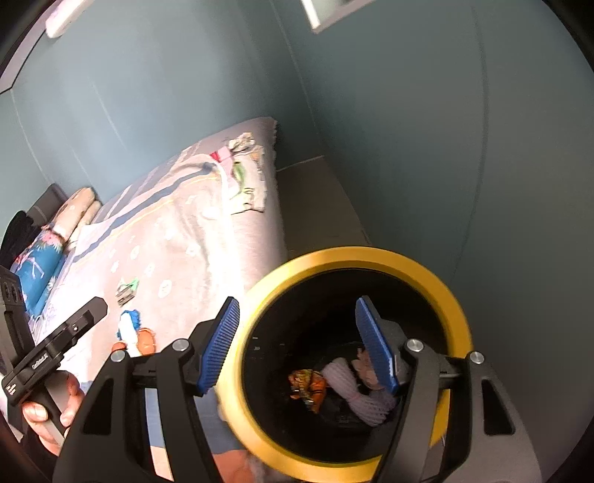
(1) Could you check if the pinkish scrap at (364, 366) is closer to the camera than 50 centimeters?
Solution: Yes
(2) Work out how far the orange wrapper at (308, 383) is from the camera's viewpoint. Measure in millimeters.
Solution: 319 millimeters
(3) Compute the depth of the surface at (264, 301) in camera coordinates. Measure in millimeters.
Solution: 279 millimeters
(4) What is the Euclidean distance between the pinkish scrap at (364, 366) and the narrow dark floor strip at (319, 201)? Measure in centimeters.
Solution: 106.3 centimeters
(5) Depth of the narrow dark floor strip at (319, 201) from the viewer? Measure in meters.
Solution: 1.313 meters
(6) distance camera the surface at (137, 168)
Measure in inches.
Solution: 59.5 inches
